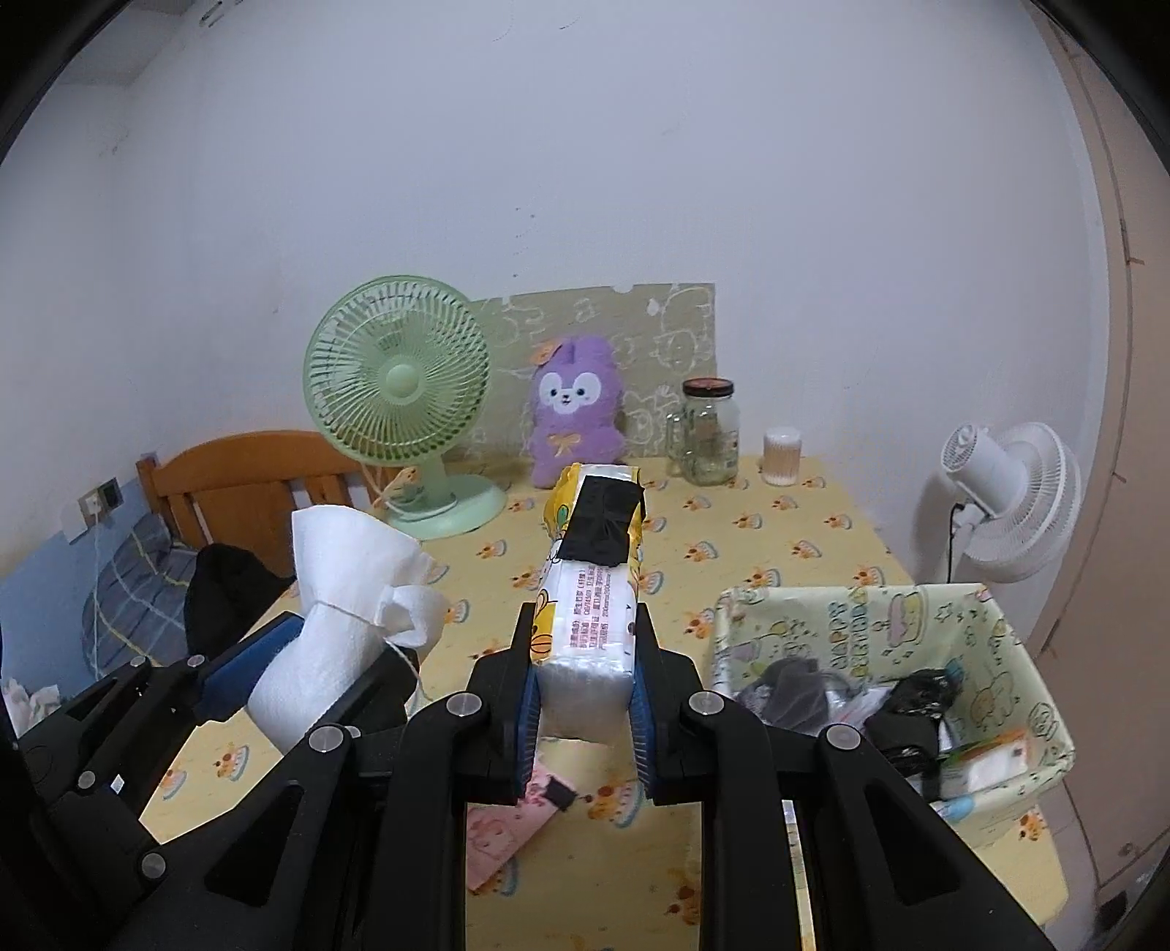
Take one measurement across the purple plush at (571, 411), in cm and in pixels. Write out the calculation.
Actual span ≈ 12.3 cm
Edge pixels: (532, 413), (617, 409)
Apparent span = √((617 - 532)² + (413 - 409)²) = 85 px
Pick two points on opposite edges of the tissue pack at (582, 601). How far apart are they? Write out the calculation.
Actual span ≈ 2.3 cm
Edge pixels: (536, 599), (636, 605)
Apparent span = √((636 - 536)² + (605 - 599)²) = 100 px
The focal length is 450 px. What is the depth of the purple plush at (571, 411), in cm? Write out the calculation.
Depth = focal length × actual span / apparent span = 450 × 12.3 / 85 = 65.1 cm
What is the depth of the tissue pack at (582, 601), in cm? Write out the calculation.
Depth = focal length × actual span / apparent span = 450 × 2.3 / 100 = 10.3 cm
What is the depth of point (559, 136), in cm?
52.2
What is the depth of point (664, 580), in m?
0.439
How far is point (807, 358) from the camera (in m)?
0.639
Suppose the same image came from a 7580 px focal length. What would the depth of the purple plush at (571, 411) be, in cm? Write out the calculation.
Depth = focal length × actual span / apparent span = 7580 × 12.3 / 85 = 1096.9 cm
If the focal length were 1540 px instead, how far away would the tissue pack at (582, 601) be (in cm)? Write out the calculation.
Depth = focal length × actual span / apparent span = 1540 × 2.3 / 100 = 35.4 cm
